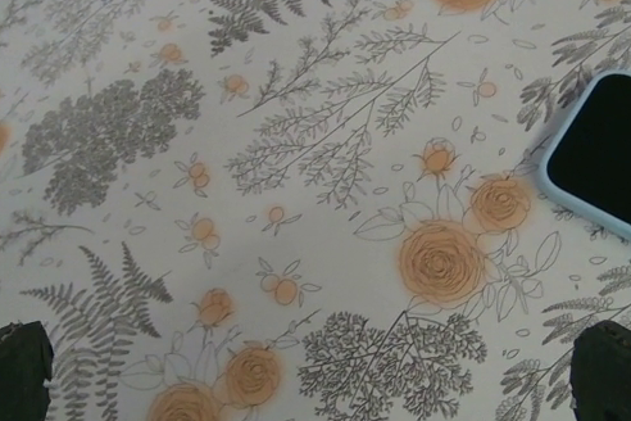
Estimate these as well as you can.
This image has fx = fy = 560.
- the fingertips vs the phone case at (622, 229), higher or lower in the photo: Lower.
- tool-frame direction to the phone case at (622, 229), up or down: Down.
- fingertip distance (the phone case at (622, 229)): 202 mm.
